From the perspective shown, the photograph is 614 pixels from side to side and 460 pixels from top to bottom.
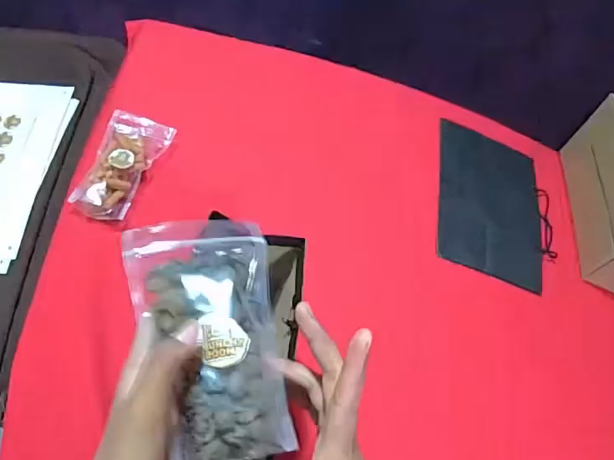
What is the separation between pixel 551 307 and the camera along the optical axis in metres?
0.78

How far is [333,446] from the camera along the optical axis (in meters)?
0.28

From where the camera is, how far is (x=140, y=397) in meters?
0.26

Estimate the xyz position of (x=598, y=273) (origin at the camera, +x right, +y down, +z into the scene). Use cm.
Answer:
(53.6, 5.2, 82.7)

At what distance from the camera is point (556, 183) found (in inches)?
37.27

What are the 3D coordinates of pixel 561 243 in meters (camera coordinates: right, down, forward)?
(0.473, 0.005, 0.871)

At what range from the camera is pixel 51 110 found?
0.77m

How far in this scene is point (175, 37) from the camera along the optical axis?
2.786ft

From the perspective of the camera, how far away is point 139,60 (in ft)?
2.61

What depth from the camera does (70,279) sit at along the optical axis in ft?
1.96

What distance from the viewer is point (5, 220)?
25.97 inches
